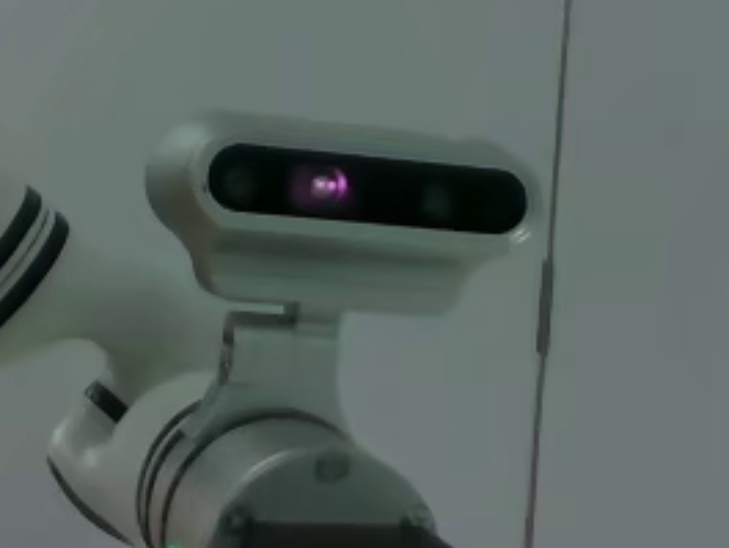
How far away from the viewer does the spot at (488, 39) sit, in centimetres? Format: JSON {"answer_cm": 73.1}
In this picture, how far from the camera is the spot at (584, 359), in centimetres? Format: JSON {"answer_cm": 75.8}
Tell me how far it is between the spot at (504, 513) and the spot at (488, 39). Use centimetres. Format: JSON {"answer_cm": 21.7}
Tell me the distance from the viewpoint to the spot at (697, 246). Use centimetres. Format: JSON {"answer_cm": 75.0}
